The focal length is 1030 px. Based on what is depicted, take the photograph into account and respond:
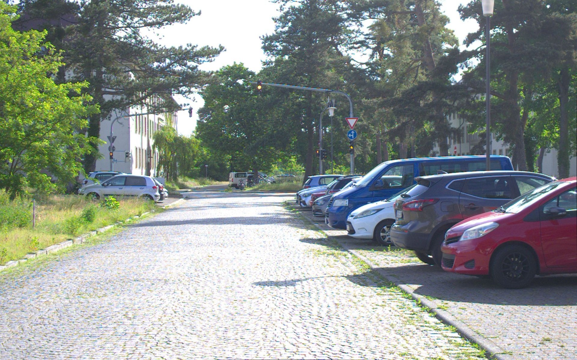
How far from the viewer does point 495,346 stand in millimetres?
9556

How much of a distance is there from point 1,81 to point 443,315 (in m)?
36.7

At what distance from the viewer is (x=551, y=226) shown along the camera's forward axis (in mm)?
13622

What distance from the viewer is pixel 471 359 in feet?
29.3

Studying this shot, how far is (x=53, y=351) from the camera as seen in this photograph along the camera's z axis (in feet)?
29.6

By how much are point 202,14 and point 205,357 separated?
206 feet

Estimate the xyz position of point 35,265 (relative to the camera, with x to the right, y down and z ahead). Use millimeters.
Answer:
(-4497, 1585, 18434)

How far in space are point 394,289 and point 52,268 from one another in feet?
20.6

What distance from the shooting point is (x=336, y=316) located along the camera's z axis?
11079mm

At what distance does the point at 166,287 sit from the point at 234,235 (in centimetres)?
1177

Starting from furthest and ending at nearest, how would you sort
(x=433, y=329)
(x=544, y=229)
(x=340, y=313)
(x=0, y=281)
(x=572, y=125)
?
1. (x=572, y=125)
2. (x=0, y=281)
3. (x=544, y=229)
4. (x=340, y=313)
5. (x=433, y=329)

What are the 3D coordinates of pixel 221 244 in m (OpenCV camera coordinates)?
(-1.41, 1.48, 22.37)

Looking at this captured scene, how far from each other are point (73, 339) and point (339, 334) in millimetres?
2543

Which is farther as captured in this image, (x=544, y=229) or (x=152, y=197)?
(x=152, y=197)

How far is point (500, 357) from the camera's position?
353 inches

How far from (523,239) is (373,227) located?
922 cm

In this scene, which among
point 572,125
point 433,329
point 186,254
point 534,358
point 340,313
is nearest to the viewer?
point 534,358

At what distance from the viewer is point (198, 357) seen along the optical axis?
28.0ft

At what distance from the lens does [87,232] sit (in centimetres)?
2495

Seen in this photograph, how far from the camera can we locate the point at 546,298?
42.4 feet

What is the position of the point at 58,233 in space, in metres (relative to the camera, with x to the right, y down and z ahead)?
(-5.28, 1.32, 23.85)

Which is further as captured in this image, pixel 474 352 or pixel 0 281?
pixel 0 281

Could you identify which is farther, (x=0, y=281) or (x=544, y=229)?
(x=0, y=281)
